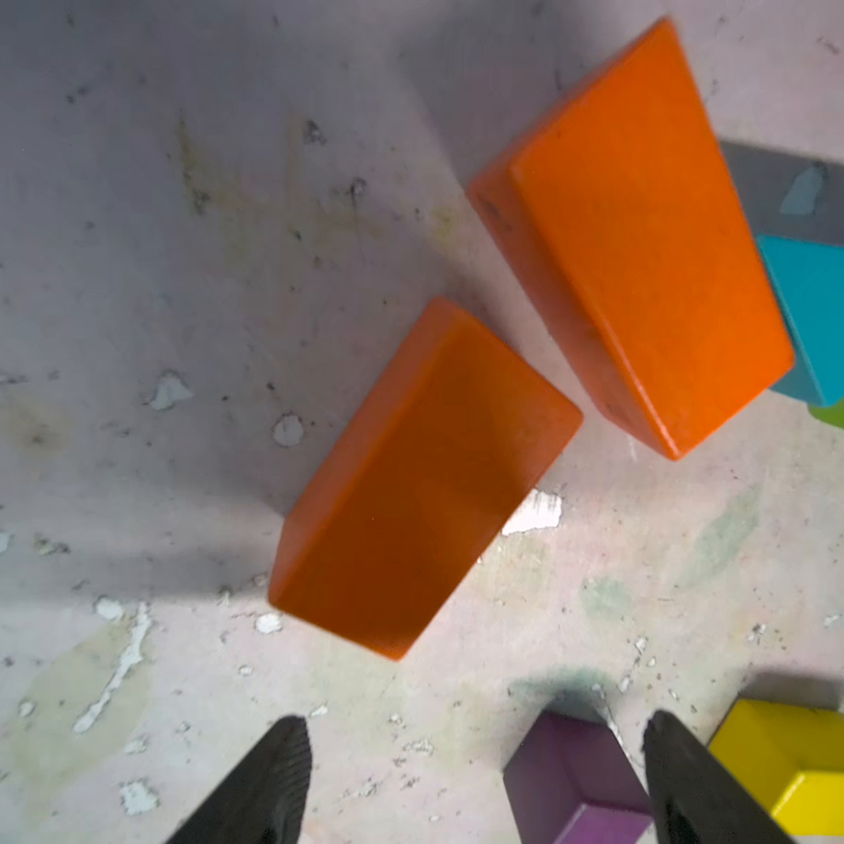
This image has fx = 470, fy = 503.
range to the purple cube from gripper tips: 59 mm
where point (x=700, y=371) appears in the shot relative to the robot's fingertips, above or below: Above
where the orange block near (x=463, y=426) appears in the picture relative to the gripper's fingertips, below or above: Above
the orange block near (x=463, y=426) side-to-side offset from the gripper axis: 3 mm left
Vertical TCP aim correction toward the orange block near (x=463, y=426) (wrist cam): Up
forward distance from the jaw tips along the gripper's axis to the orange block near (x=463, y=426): 9 mm
